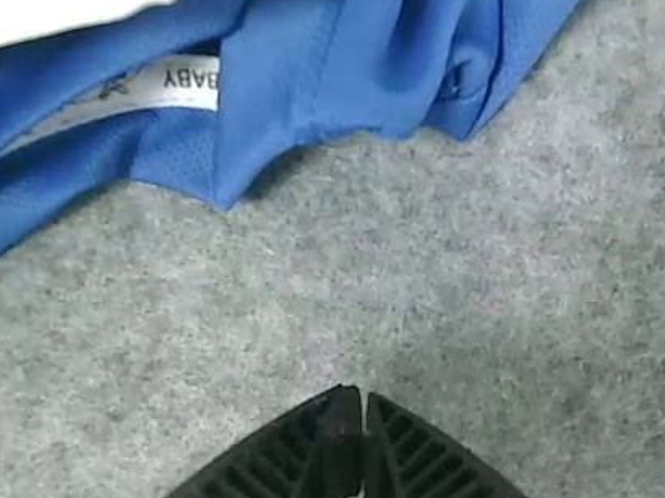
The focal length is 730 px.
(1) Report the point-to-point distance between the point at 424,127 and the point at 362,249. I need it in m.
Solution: Going straight from the point at 424,127 to the point at 362,249 covers 0.027m.
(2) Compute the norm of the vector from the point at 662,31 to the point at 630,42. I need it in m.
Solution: In the real scene, the point at 662,31 and the point at 630,42 are separated by 0.006m, point to point.
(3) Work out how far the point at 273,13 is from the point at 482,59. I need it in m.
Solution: A string stretched from the point at 273,13 to the point at 482,59 would measure 0.038m.
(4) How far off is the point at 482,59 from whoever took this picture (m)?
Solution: The point at 482,59 sits 0.134m from the camera.
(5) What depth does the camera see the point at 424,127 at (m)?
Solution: The range from the camera to the point at 424,127 is 0.143m.
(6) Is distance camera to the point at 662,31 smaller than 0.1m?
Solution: no
